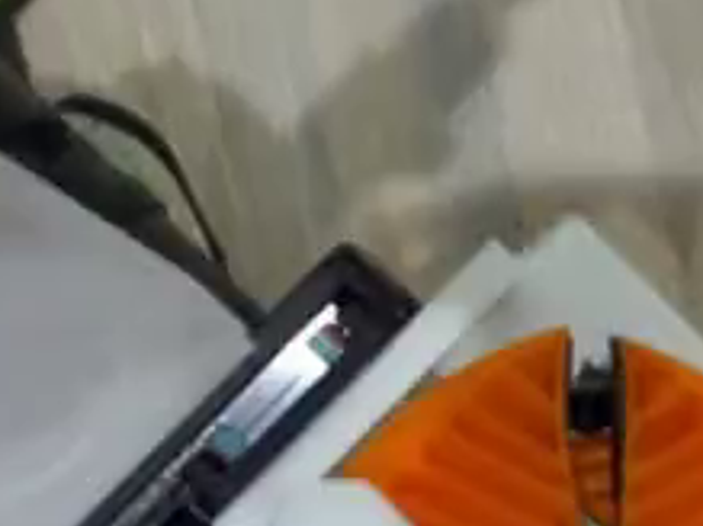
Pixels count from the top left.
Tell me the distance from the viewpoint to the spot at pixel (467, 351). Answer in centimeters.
about 21.3 cm
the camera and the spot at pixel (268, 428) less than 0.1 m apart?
nope
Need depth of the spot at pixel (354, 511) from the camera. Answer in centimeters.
about 15.8 cm
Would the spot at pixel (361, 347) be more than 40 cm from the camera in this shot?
nope
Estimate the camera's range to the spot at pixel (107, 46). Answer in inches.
about 16.5 in
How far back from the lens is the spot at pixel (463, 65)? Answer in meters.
about 0.396 m
